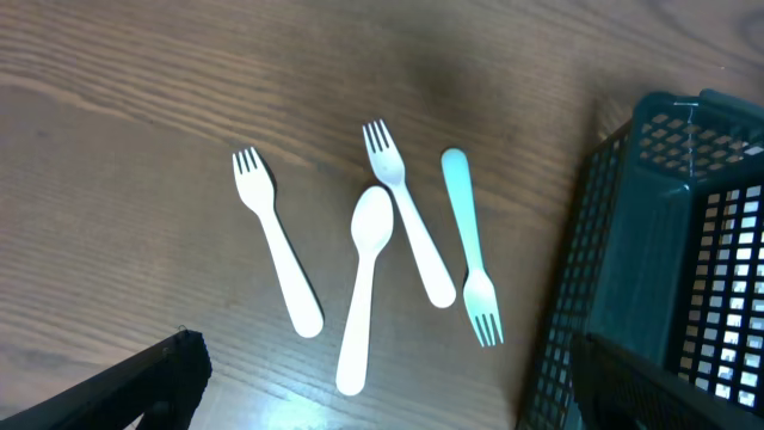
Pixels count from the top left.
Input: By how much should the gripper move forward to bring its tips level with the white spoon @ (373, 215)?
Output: ~8.2 in
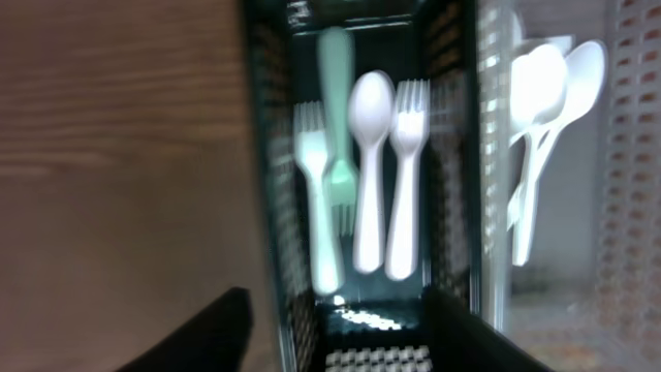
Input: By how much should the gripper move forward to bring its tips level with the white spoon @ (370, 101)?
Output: ~7.7 in
